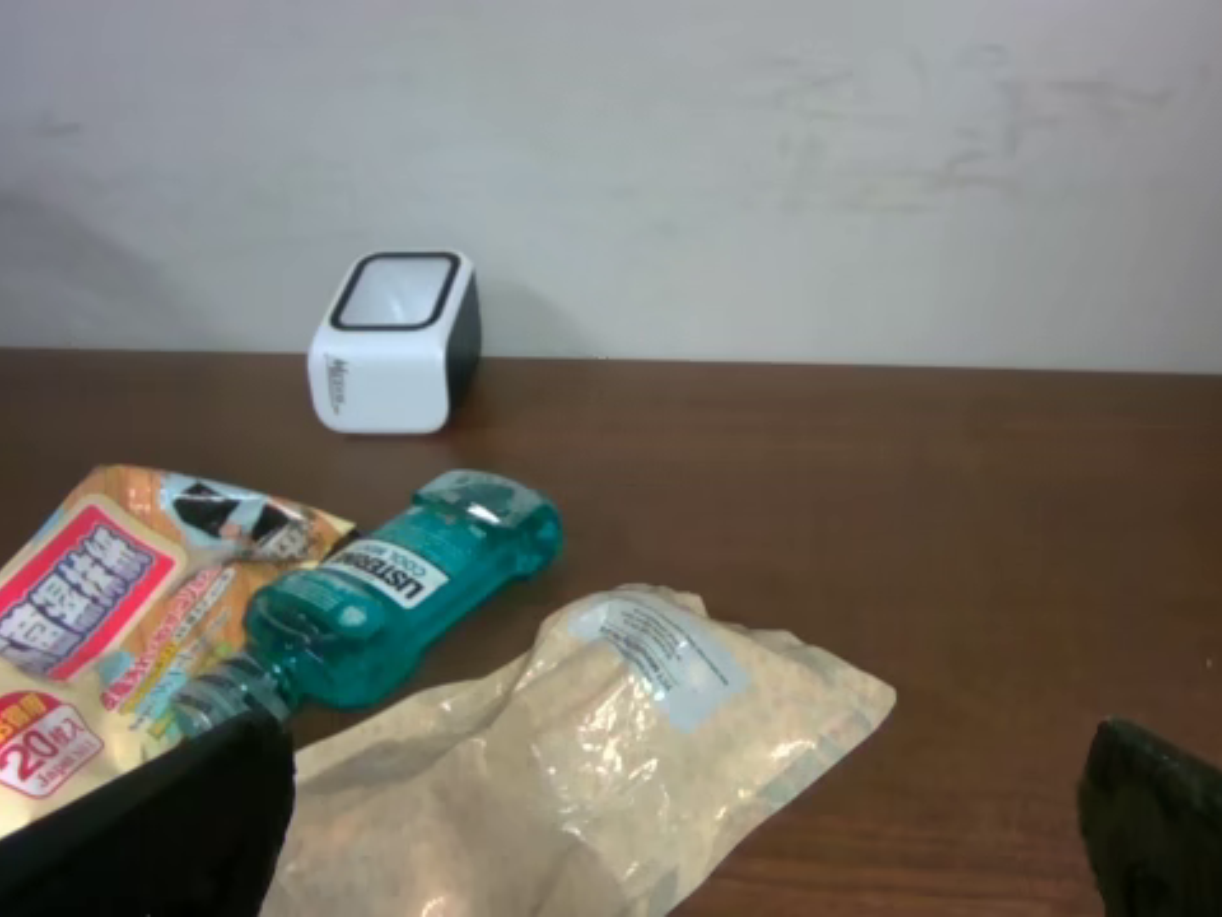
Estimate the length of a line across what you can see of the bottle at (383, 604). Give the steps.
Real size ≈ 17.2 cm
Opposite edges: (182, 732), (545, 502)
Apparent size = √((545 - 182)² + (732 - 502)²) = 430 px
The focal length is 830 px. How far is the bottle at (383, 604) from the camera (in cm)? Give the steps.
Distance from the camera = focal length · real size / apparent size = 830 · 17.2 / 430 = 33.2 cm
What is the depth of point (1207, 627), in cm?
36.2
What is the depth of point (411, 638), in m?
0.336
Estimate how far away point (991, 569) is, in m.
0.402
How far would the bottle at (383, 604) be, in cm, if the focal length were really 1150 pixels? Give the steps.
Distance from the camera = focal length · real size / apparent size = 1150 · 17.2 / 430 = 46.0 cm
